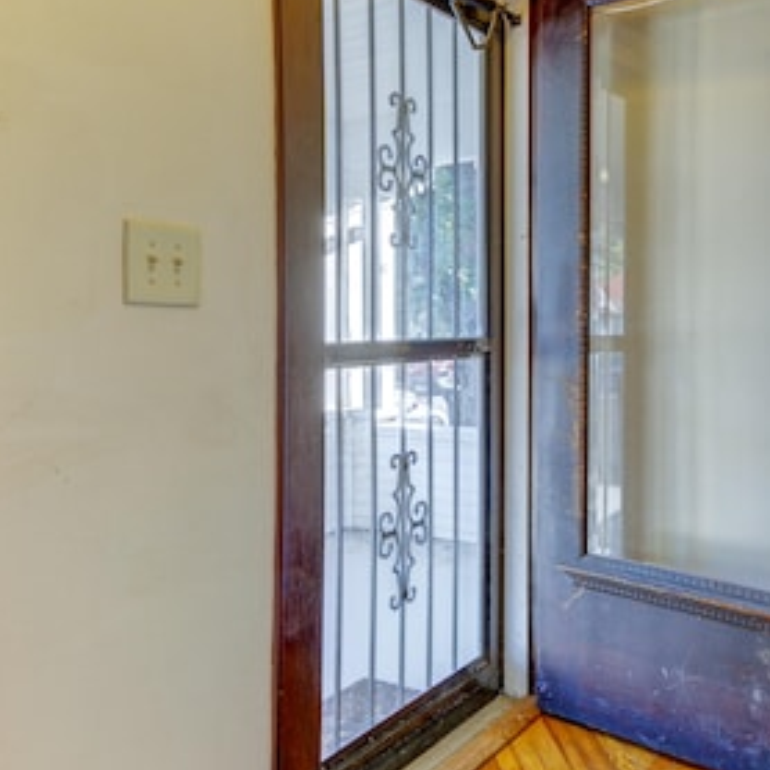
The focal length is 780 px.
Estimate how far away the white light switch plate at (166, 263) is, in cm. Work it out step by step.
Edges: (161, 221), (161, 307)
Physical size ≈ 12.0 cm
Size in the image = 307 − 221 = 86 px
Distance from the camera = focal length × physical size / size in the image = 780 × 12.0 / 86 = 108.8 cm
